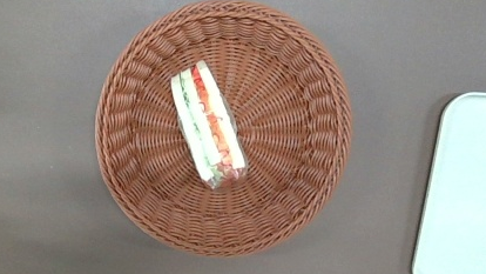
Of the two objects the sandwich and the round reddish-brown wicker basket at column 299, row 179, which is shorter lengthwise in real life?

the sandwich

Imagine someone sliding the round reddish-brown wicker basket at column 299, row 179 over to the sandwich. Right or left, in the image?

left

Vertically in the image, from the round reddish-brown wicker basket at column 299, row 179 to the sandwich: up or down?

up

